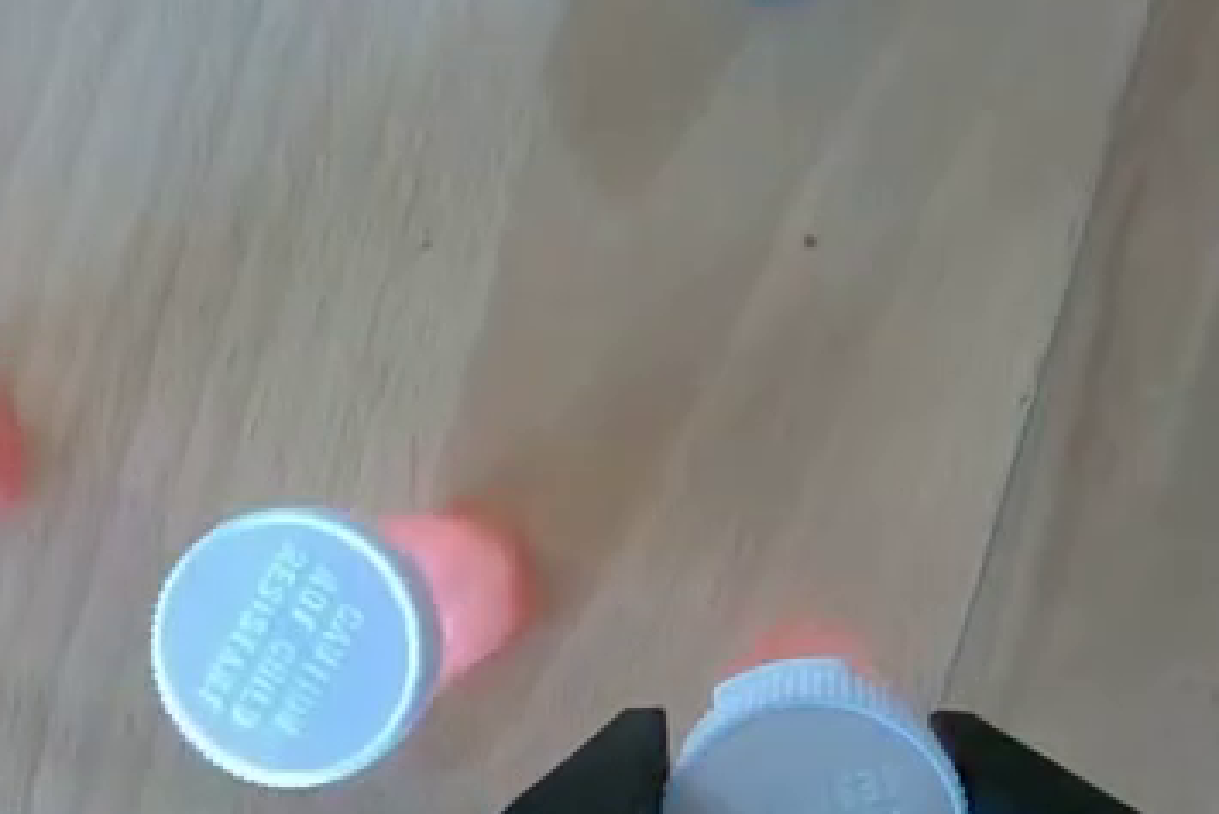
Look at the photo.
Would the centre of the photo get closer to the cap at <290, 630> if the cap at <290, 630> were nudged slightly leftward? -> no
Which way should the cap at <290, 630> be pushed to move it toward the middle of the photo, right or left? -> right
